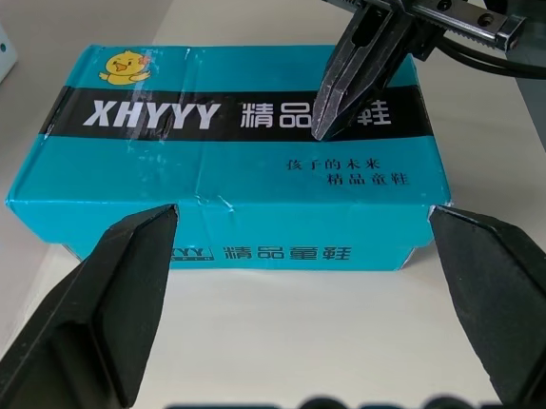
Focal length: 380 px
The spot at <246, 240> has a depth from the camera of 204 mm.
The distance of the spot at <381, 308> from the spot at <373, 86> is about 122 mm.
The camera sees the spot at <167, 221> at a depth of 96 mm.
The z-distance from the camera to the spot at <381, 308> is 214 mm.
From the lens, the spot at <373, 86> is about 189 mm away.
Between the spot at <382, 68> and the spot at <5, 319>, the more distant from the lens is the spot at <5, 319>.
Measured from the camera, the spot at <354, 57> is 189 mm away.
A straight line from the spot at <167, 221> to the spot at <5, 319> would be 207 mm long.
